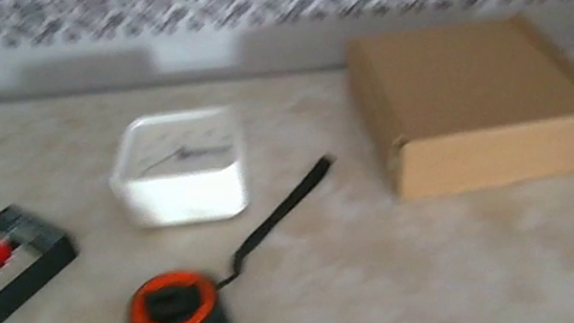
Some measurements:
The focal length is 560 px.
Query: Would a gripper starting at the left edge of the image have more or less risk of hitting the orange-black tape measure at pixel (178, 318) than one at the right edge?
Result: more
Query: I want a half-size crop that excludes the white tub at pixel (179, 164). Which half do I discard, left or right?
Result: left
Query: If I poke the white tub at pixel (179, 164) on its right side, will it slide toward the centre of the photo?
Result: no
